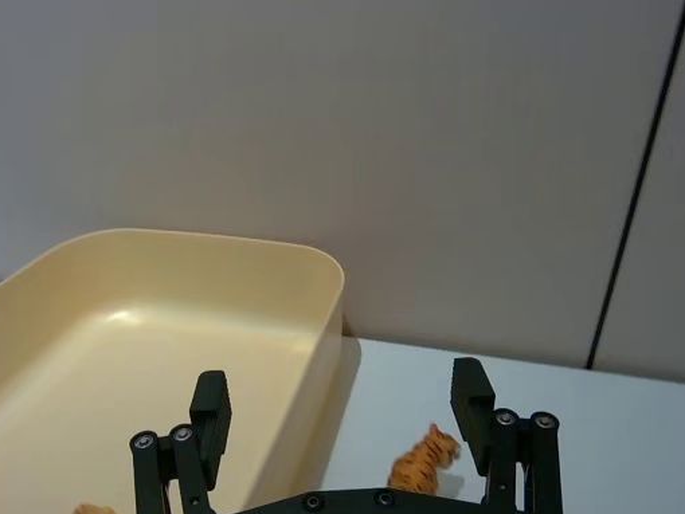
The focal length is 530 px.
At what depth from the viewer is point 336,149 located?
1.230 feet

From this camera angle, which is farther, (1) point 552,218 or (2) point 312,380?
(1) point 552,218

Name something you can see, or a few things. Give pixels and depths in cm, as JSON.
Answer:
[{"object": "orange toy", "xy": [419, 459], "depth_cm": 27.6}]

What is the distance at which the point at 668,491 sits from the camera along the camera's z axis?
12.64 inches

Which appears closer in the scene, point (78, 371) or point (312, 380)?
point (312, 380)

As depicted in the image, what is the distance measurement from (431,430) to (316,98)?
22.6 cm

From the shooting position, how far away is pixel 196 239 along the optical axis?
43.0cm

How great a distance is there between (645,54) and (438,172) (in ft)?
0.449

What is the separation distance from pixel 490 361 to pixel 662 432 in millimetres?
122

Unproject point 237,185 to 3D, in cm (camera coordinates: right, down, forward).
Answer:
(-8.1, -5.5, 40.7)

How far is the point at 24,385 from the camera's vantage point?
0.391m

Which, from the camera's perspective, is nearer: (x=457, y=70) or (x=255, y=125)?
(x=457, y=70)

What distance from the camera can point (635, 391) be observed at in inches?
15.19

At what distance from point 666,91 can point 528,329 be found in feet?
0.612

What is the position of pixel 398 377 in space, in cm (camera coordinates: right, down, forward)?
(4.2, 9.2, 40.1)

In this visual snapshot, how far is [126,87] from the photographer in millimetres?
387

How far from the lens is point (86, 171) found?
432 millimetres

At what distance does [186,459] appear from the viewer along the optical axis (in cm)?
14.2
